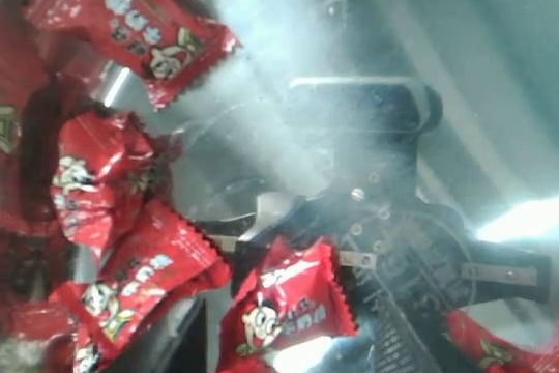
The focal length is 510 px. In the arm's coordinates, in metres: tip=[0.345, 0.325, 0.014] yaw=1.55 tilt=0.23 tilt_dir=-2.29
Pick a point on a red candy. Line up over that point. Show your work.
Red candy: pixel (288, 313)
Where the gripper would land: (300, 314)
Gap right in the picture ≈ -0.003 m
Gap up in the picture ≈ 0.000 m
Picture right, in the arm's axes = (cos(yaw), sin(yaw)) = (cos(1.55), sin(1.55)) = (0.021, 1.000)
Picture up, in the arm's axes = (-sin(yaw), cos(yaw)) = (-1.000, 0.021)
Move = gap right * picture right + gap up * picture up = -0.003 * (0.021, 1.000) + 0.000 * (-1.000, 0.021) = (0.000, -0.003) m
Target = tip + move = (0.345, 0.325) + (0.000, -0.003) = (0.345, 0.322) m
Distance to move = sqrt(0.000^2 + (-0.003)^2) = 0.003 m
Already lined up (within 0.02 m)? 0.003 < 0.02, so yes
